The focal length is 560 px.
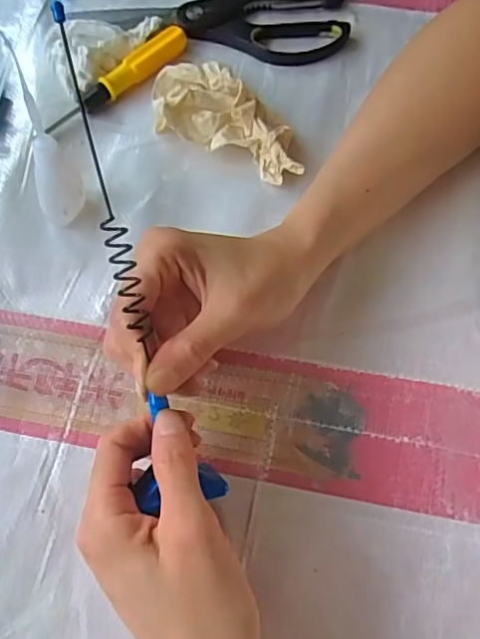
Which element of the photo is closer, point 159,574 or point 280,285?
point 159,574

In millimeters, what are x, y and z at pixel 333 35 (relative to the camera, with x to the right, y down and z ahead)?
(72, -224, 462)

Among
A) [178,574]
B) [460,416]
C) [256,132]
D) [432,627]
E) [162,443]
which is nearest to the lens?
[178,574]

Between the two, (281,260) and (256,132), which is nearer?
(281,260)

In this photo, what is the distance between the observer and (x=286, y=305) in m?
0.303

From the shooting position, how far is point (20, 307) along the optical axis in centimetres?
35.0

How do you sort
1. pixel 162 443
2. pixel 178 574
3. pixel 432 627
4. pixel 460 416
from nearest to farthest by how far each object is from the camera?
pixel 178 574 < pixel 162 443 < pixel 432 627 < pixel 460 416

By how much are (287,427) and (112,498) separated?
0.385 ft

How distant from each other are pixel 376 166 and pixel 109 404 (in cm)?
21.4

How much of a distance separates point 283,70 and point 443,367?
0.261m

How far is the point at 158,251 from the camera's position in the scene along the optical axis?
0.919ft

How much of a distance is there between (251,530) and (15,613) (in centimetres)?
12.9

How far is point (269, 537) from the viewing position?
0.295m

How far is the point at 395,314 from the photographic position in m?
0.356

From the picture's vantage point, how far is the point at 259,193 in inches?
15.58

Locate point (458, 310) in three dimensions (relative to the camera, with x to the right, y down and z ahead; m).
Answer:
(0.134, -0.005, 0.359)

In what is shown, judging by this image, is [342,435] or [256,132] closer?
[342,435]

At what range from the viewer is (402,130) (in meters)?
0.359

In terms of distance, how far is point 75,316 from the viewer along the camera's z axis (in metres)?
0.347

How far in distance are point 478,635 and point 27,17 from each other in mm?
539

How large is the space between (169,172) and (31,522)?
9.72 inches

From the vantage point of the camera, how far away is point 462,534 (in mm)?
301

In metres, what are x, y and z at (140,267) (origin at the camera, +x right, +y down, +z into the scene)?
(-0.050, -0.026, 0.280)
